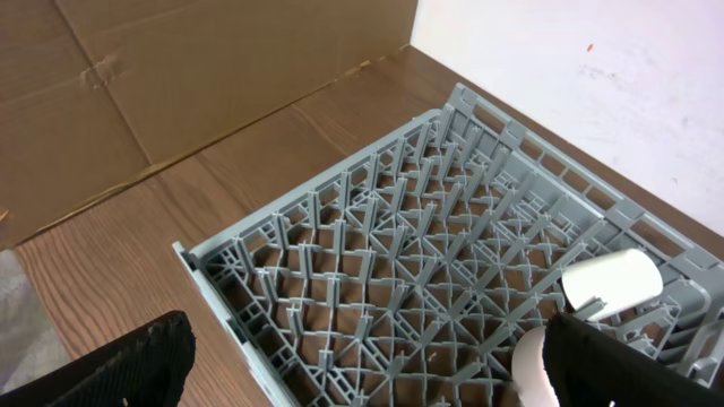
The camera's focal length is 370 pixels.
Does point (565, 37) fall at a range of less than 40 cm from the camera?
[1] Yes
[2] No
2
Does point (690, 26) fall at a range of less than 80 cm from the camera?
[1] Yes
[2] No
1
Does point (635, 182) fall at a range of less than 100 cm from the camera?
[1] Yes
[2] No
1
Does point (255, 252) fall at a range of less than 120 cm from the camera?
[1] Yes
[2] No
1
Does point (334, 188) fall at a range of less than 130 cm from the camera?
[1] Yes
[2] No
1
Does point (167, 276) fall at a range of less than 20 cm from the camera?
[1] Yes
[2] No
2
